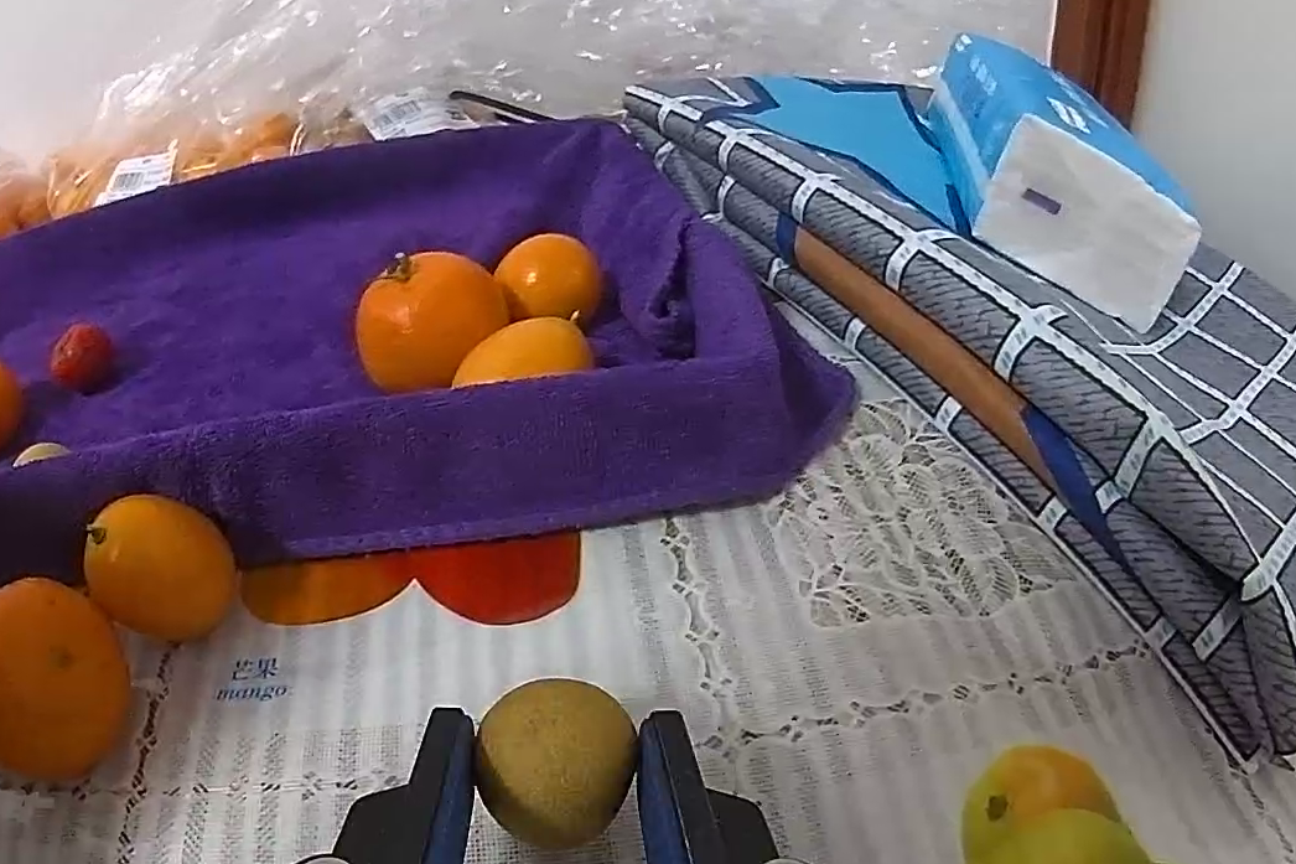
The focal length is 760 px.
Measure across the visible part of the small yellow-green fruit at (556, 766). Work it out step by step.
True size ≈ 2.7 cm
Edges: (556, 678), (556, 850)
Size in pixels = 850 − 678 = 172 px
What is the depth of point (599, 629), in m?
0.16
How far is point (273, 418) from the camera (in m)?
0.16
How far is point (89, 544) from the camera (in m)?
0.14
